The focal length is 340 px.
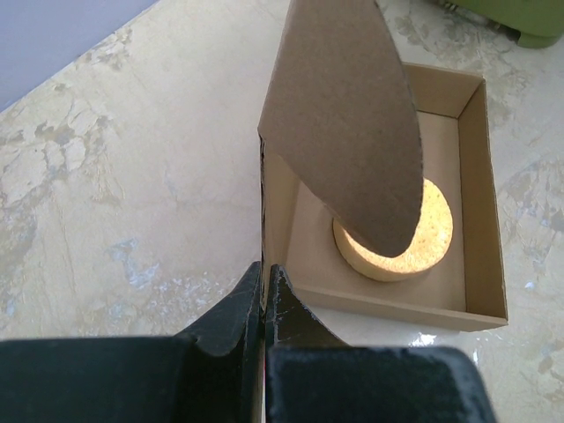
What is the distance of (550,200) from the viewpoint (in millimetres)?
379

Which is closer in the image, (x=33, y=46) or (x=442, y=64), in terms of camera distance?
(x=33, y=46)

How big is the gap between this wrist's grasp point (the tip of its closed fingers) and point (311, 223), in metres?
0.213

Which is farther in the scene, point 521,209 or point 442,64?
point 442,64

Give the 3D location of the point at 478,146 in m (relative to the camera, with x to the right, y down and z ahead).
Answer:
(0.200, -0.071, 0.357)

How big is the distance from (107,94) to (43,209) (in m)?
0.160

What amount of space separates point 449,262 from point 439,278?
21mm

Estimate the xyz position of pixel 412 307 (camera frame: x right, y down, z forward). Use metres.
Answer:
(0.105, 0.079, 0.288)

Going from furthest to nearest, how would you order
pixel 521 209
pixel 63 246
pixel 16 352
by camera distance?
1. pixel 521 209
2. pixel 63 246
3. pixel 16 352

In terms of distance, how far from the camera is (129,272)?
339 millimetres

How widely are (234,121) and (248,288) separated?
333 mm

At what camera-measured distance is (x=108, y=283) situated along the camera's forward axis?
1.098ft

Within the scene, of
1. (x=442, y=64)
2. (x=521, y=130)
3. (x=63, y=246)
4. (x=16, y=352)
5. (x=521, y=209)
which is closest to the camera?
(x=16, y=352)

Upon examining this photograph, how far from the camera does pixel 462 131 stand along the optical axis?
1.295 feet

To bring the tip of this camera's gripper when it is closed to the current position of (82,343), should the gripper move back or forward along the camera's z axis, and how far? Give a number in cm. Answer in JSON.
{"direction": "back", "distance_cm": 11.5}

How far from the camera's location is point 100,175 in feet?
1.244

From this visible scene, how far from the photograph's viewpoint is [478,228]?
0.331m

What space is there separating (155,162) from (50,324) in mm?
190

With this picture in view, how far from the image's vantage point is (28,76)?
16.22 inches

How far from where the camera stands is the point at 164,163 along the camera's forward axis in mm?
387

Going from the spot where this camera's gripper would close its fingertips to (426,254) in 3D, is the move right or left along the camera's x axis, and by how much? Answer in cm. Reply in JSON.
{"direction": "right", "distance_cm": 13.2}

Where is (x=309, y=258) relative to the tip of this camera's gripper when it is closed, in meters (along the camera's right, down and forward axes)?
(0.030, 0.020, 0.196)

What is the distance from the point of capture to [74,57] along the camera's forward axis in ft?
1.452

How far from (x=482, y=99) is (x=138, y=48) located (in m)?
0.426

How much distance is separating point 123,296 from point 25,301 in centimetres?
9.4

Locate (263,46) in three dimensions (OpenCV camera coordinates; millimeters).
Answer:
(-32, -225, 458)

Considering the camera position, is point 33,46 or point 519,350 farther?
point 33,46
